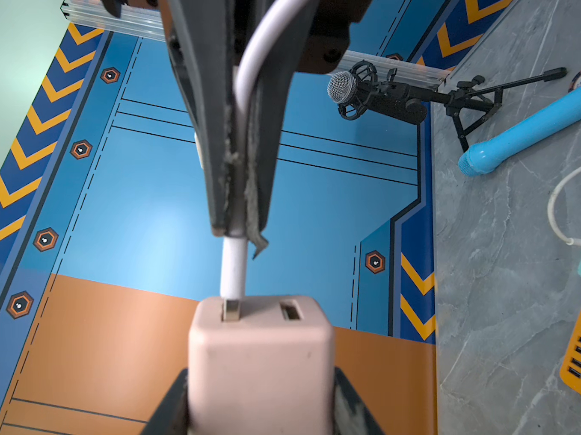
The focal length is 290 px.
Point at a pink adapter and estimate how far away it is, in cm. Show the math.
Location: (261, 368)
Opposite edges: (188, 388), (332, 388)
Apparent size = 332 - 188 = 144 px
True size ≈ 3.8 cm
Distance = focal length × true size / apparent size = 290 × 3.8 / 144 = 7.7 cm
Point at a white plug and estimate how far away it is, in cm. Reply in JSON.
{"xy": [231, 275], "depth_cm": 8.1}
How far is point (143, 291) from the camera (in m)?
0.558
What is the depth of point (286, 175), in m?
0.658
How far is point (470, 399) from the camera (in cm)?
44.3
